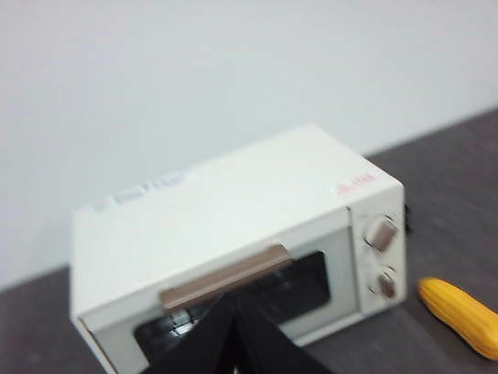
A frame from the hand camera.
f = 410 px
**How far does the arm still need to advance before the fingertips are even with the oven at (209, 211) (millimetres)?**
around 346 millimetres

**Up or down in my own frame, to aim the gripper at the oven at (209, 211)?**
down

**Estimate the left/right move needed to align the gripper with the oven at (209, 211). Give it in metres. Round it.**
left: 0.03 metres

